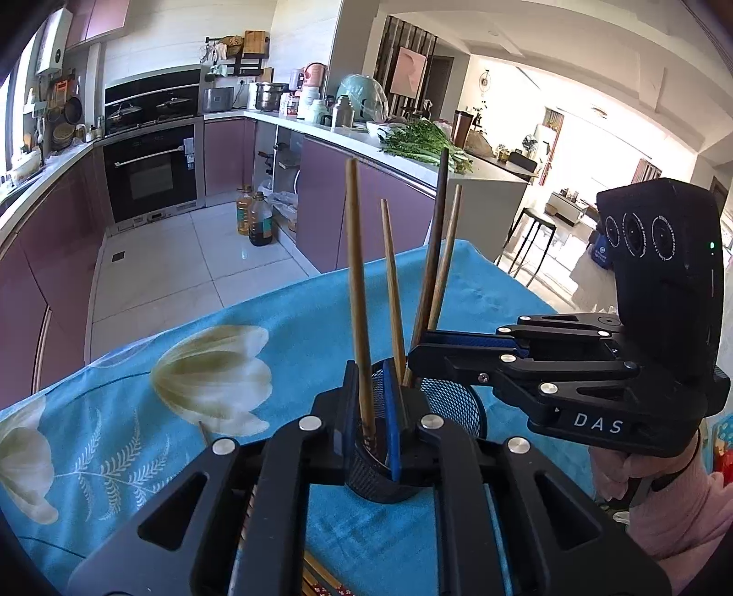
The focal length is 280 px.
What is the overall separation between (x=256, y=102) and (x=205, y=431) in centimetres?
216.6

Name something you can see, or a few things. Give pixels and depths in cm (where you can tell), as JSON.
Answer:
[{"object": "black mesh holder", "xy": [451, 404]}, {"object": "blue-clothed worktop", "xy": [298, 355], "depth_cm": 27.9}, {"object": "light wooden chopstick", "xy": [358, 284]}]

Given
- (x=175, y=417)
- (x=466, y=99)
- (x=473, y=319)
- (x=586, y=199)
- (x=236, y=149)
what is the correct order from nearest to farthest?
(x=175, y=417) < (x=473, y=319) < (x=236, y=149) < (x=466, y=99) < (x=586, y=199)

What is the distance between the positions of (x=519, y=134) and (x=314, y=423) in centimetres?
614.0

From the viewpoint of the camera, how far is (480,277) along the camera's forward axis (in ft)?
1.520

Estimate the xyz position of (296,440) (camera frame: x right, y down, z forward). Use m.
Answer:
(-0.020, 0.040, 0.070)

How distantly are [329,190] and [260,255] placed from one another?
753mm

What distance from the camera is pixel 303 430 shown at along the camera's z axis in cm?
7.4

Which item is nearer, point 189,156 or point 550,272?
point 189,156

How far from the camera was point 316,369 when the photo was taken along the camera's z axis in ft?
0.895

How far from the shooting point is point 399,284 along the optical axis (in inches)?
15.48

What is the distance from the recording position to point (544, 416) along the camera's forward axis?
80mm

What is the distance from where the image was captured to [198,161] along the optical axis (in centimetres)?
171.6

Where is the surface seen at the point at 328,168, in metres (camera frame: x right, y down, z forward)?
(-0.170, -0.531, 1.079)

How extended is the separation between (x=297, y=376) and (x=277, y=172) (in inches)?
63.97

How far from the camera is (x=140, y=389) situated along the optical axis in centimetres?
19.0

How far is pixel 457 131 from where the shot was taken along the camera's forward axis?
0.997 metres

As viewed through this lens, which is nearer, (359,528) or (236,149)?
(359,528)
